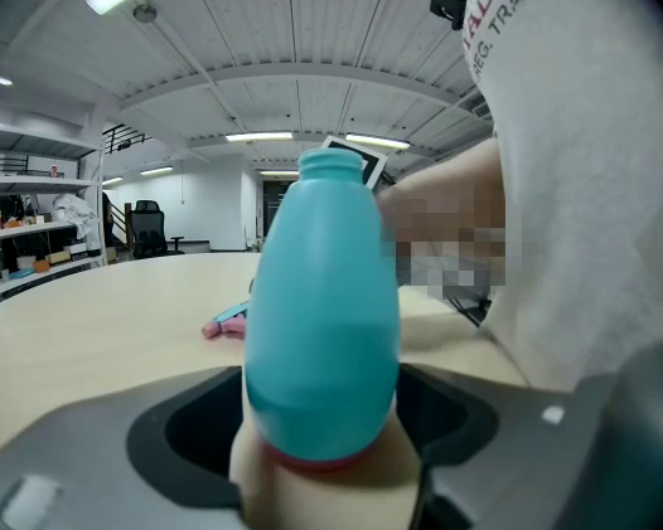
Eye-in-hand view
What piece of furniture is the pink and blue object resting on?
A table

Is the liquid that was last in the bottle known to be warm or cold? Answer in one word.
Unknown

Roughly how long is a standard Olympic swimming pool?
An Olympic swimming pool is 50 metres long.

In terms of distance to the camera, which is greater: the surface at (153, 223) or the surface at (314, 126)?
Looks like the surface at (314, 126).

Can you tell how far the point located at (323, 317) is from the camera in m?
Roughly 0.09m.

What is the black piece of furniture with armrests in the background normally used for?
Sitting on

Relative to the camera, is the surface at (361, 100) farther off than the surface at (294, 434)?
yes

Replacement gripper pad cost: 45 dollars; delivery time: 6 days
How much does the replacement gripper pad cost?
45 dollars

